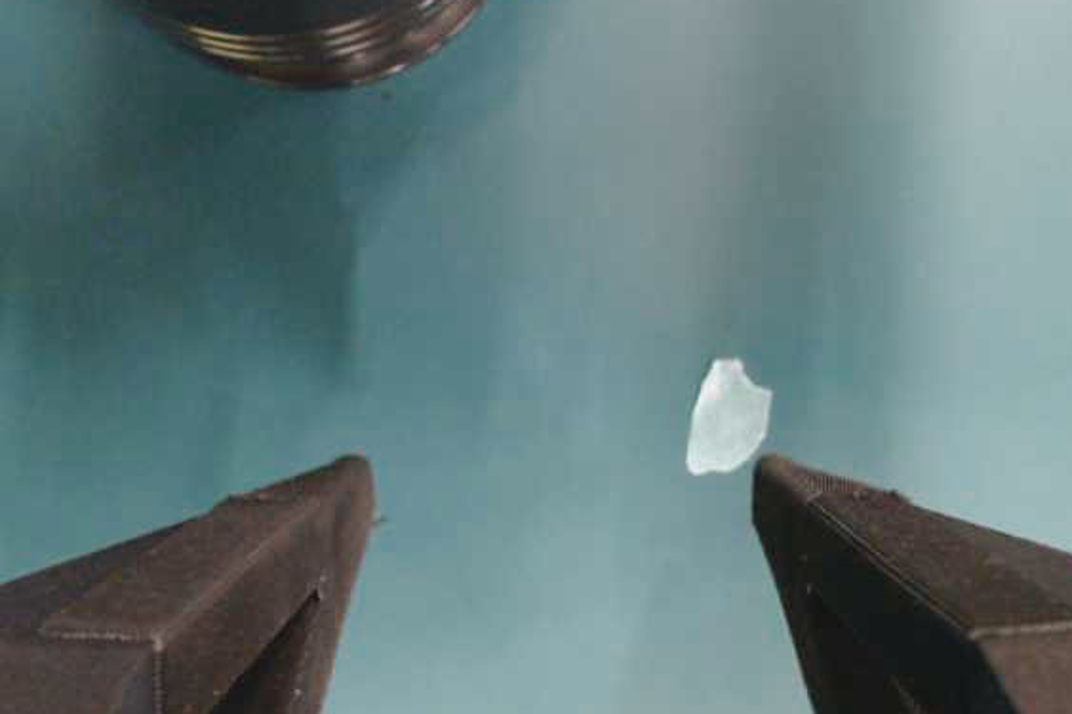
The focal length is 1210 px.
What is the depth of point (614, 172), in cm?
18.8
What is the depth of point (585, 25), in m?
0.188
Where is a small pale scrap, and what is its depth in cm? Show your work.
Pixel: (730, 421)
Opposite edges: (723, 471), (738, 361)
Apparent size = sqrt((738 - 723)^2 + (471 - 361)^2) = 111 px
Real size: about 1.7 cm
Distance from the camera = focal length * real size / apparent size = 1210 * 1.7 / 111 = 18.5 cm
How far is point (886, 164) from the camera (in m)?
0.189
